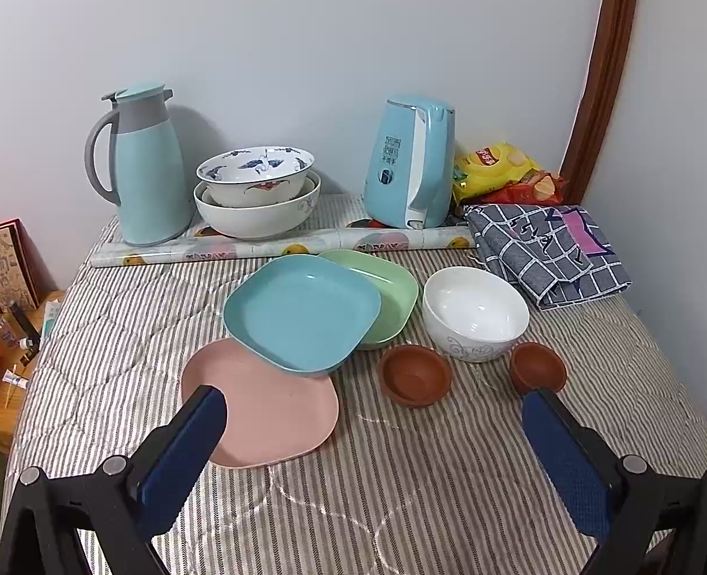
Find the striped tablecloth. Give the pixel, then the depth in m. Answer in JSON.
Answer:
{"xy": [382, 510], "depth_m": 0.254}

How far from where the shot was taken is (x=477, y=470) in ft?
0.921

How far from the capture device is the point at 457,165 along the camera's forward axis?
60.6 centimetres

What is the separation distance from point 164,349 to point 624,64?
95.1cm

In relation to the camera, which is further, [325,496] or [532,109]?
[532,109]

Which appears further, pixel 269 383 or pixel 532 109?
pixel 532 109

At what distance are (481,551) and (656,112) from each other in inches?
29.80

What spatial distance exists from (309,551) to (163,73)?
66.4cm

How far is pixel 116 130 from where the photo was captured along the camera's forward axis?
1.257ft

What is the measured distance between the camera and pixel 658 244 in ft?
1.592

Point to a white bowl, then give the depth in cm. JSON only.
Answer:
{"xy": [474, 314], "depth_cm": 41.0}

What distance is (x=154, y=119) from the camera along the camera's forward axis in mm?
406

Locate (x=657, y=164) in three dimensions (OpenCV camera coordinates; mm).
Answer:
(572, -236, 456)

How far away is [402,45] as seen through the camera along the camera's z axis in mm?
494

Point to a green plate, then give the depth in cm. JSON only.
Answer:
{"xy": [390, 291], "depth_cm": 44.4}

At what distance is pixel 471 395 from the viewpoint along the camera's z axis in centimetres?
34.6

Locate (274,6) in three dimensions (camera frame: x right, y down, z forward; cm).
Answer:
(-13.3, -44.0, 41.8)

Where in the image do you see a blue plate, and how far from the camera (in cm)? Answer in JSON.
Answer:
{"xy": [301, 314], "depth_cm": 36.6}

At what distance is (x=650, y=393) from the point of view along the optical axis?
340mm

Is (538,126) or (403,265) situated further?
(538,126)

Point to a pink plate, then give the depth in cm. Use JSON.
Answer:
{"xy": [272, 406], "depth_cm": 31.7}

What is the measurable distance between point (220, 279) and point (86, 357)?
0.211 meters
